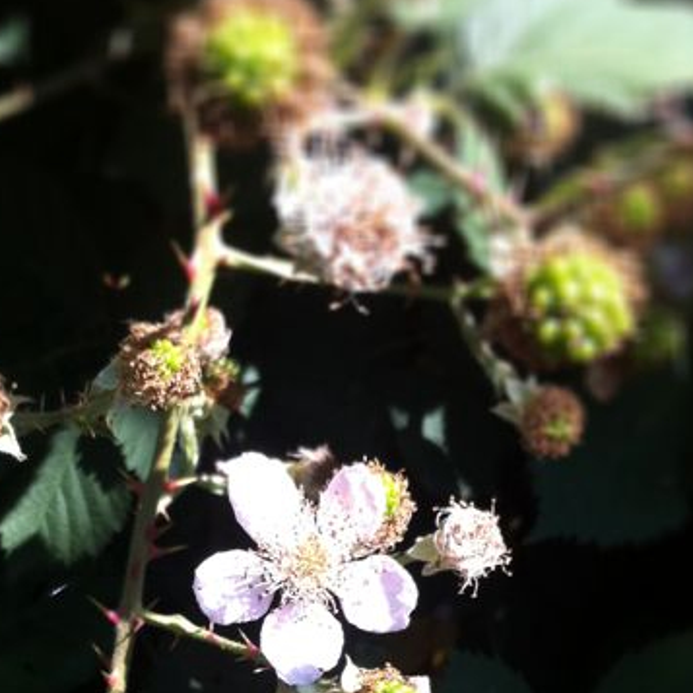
What's the depth of the thorny stem located at (162,457) in this frame? Answer in a sentence. Its depth is about 26.0cm.
Let me know whether the pale pink petal located at (263,497) is farther from the camera than 14cm. Reply YES or NO. YES
distance from camera to the green unripe blackberry located at (249,63)? Tell me briefly. Approximately 25.3cm.
